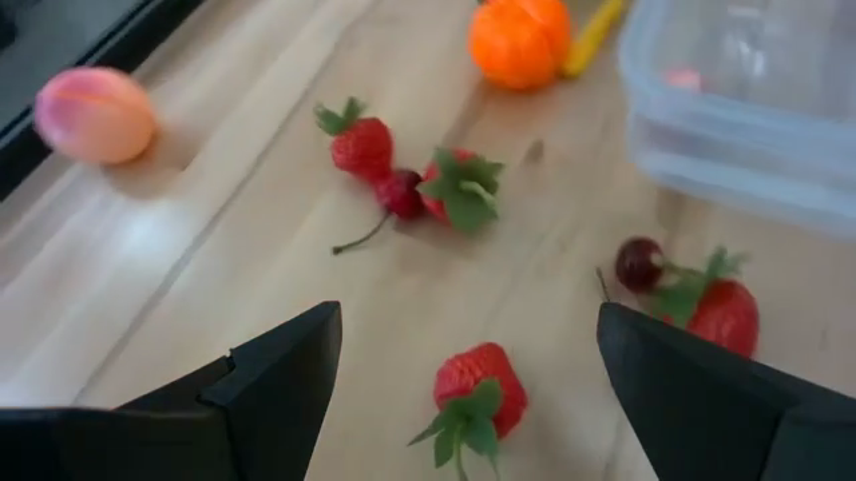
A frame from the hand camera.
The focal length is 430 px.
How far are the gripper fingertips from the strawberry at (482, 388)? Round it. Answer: 4 centimeters
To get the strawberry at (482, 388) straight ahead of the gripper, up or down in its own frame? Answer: down
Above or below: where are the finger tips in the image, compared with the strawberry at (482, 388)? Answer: above
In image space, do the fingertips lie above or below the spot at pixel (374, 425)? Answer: above
